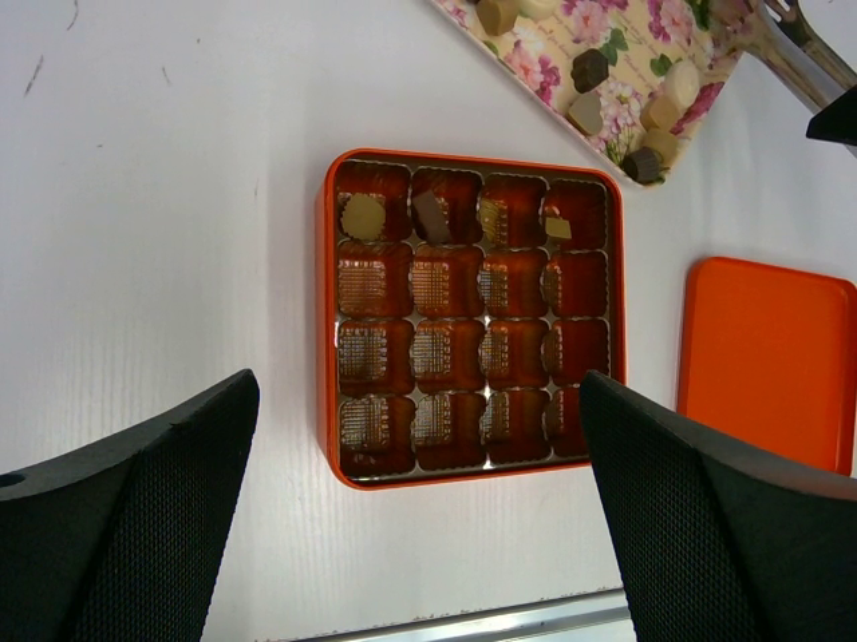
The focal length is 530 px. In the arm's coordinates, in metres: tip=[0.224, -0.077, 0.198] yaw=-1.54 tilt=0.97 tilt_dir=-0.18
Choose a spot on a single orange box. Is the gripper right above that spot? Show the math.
Single orange box: at (326, 335)
Where the gripper would land: (344, 373)
Offset right in the image ≈ -0.010 m
Offset up in the image ≈ 0.020 m
Image right, in the arm's axes = (cos(yaw), sin(yaw)) = (cos(-1.54), sin(-1.54)) = (0.031, -1.000)
Image up, in the arm's axes = (-sin(yaw), cos(yaw)) = (1.000, 0.031)
Move = offset right * image right + offset up * image up = -0.010 * (0.031, -1.000) + 0.020 * (1.000, 0.031) = (0.020, 0.011) m
Goal = tip + move = (0.224, -0.077) + (0.020, 0.011) = (0.244, -0.066) m
Length of the move = sqrt(0.020^2 + 0.011^2) = 0.023 m
Lined up (within 0.02 m)? 0.023 >= 0.02, so no
